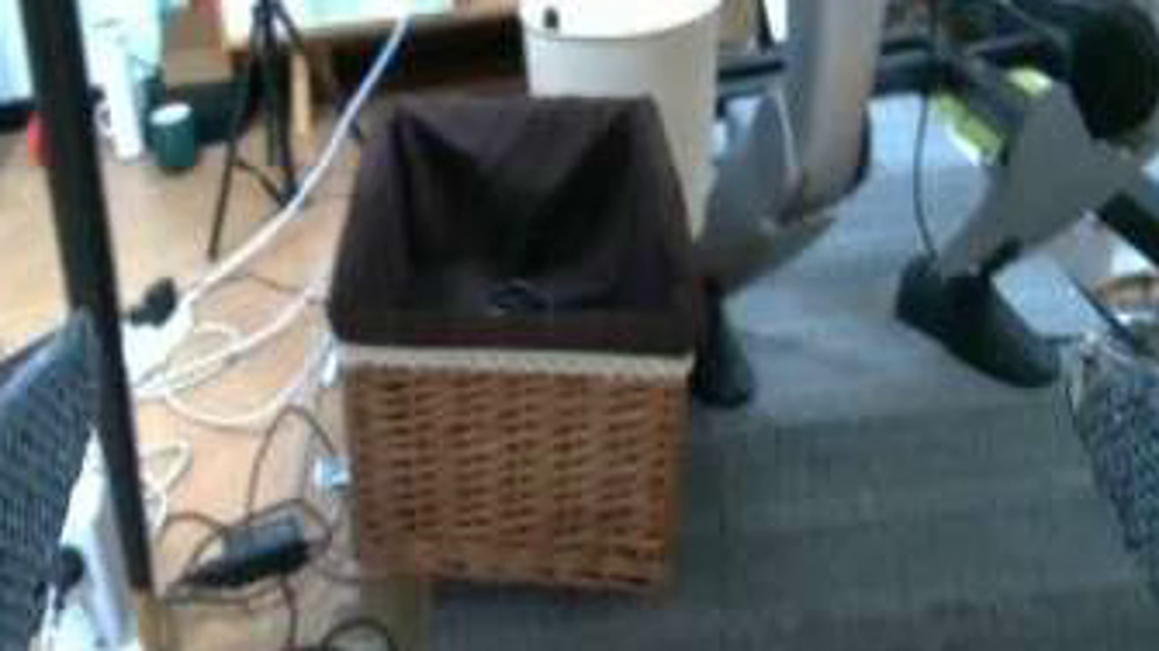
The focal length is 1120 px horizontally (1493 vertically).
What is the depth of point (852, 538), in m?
1.056
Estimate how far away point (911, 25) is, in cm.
205.7
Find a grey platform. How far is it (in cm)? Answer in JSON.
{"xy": [904, 573], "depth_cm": 101.1}
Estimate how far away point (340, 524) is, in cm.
137.4
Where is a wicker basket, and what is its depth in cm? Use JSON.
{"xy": [506, 462], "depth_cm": 99.5}
